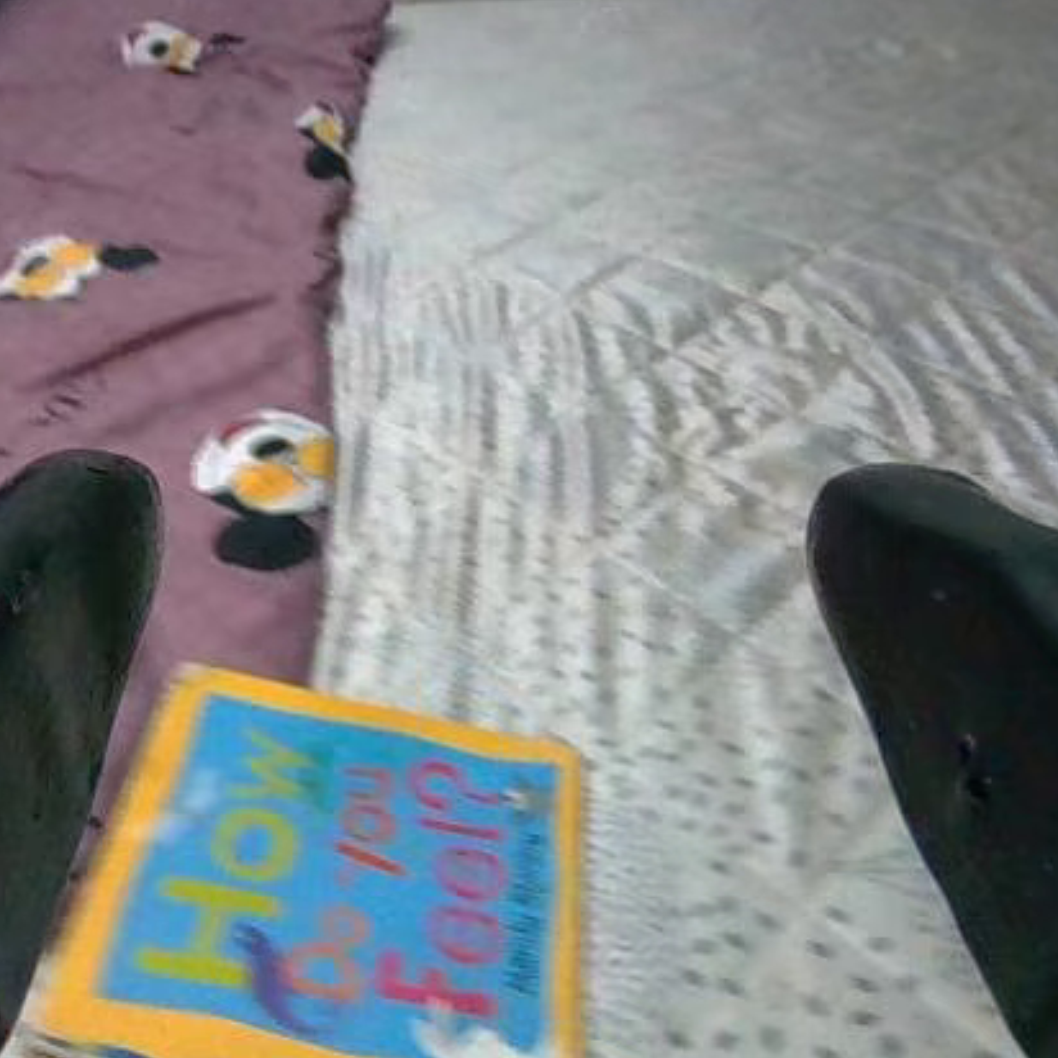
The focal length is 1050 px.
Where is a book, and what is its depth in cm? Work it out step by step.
Position in the image: (327, 910)
Opposite edges: (93, 866), (581, 866)
Size in pixels = 581 - 93 = 488 px
Real size ≈ 18.9 cm
Distance = focal length × real size / size in pixels = 1050 × 18.9 / 488 = 40.7 cm
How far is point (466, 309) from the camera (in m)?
0.760
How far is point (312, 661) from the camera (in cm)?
51.0
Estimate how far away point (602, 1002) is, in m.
0.382
